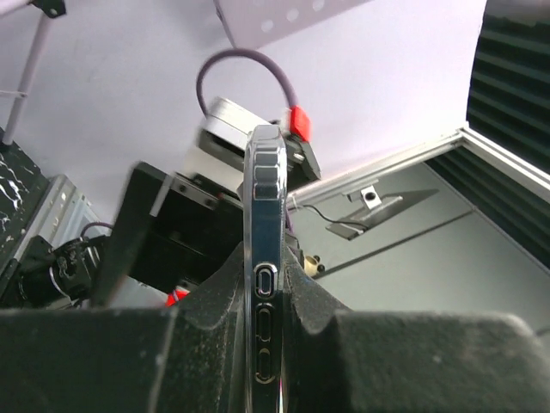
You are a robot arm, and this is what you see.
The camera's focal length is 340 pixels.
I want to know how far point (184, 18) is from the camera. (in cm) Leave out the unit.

57.1

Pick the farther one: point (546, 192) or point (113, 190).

point (113, 190)

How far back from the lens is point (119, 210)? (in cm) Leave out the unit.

20.9

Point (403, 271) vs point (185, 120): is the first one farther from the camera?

yes

